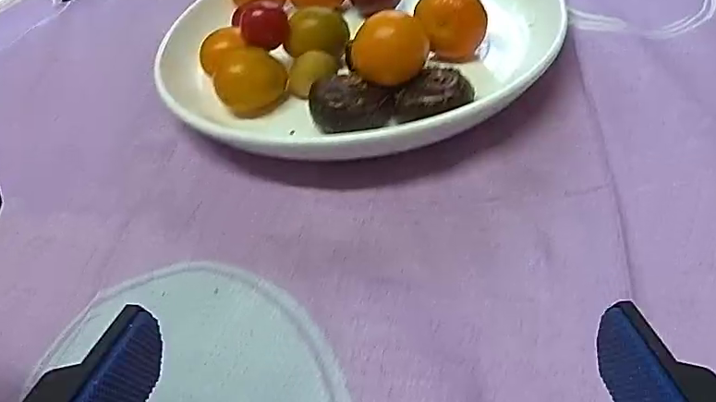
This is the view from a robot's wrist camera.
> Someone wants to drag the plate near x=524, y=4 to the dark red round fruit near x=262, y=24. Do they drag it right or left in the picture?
left
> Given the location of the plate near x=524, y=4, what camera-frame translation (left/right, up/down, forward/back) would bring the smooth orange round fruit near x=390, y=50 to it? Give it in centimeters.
9.1 centimetres right, then 4.9 centimetres up, then 8.7 centimetres forward
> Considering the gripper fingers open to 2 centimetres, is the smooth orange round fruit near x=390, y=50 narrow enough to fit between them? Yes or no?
no
